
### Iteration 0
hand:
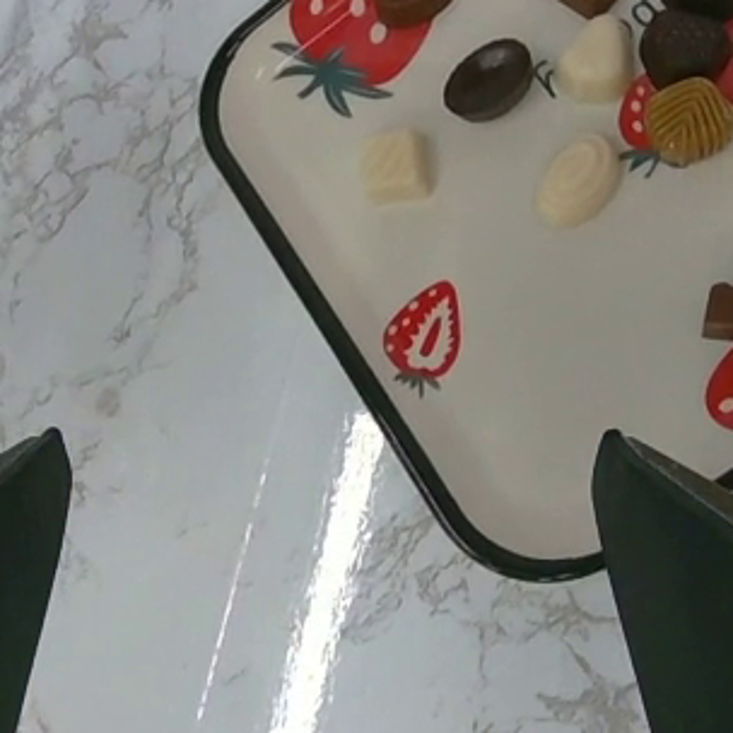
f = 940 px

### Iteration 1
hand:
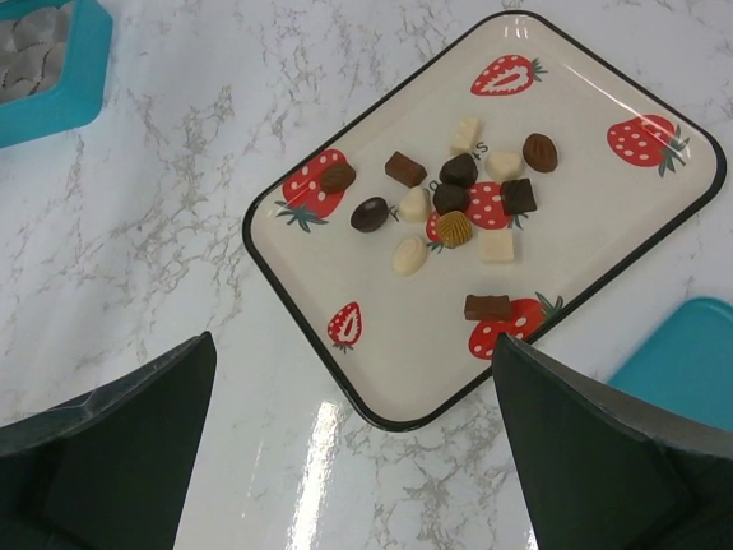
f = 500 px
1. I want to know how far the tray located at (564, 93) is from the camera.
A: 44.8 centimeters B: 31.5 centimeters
A: 44.8 centimeters
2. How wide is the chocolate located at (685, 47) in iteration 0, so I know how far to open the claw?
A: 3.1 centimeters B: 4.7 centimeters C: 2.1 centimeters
A: 3.1 centimeters
